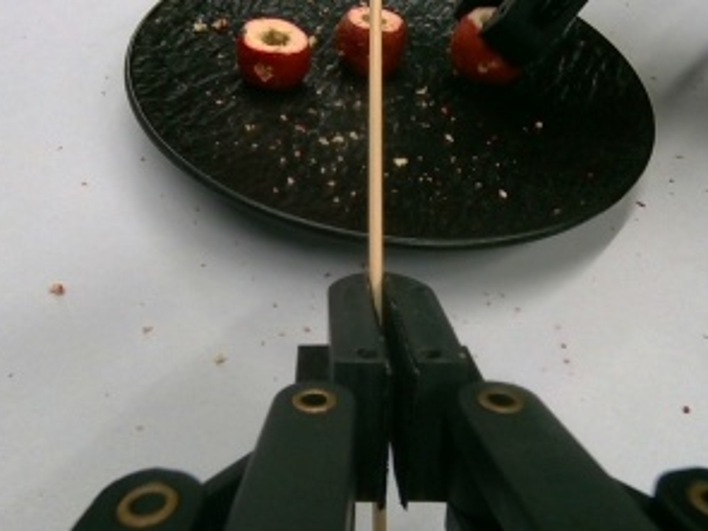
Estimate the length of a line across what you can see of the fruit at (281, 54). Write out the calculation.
True size ~ 2.8 cm
Opposite edges: (238, 54), (310, 54)
Apparent size = 310 - 238 = 72 px
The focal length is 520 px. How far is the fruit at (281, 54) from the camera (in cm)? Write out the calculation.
Distance = focal length * true size / apparent size = 520 * 2.8 / 72 = 20.2 cm
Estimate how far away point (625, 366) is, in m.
0.157
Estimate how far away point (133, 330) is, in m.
0.153
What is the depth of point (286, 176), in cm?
17.5
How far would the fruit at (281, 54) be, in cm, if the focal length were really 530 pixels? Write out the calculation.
Distance = focal length * true size / apparent size = 530 * 2.8 / 72 = 20.6 cm
